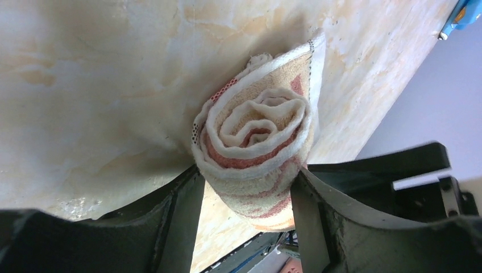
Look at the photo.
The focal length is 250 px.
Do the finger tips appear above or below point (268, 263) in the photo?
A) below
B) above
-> B) above
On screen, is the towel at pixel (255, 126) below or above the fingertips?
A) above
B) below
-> A) above
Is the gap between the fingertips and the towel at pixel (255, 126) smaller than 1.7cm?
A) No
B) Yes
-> A) No
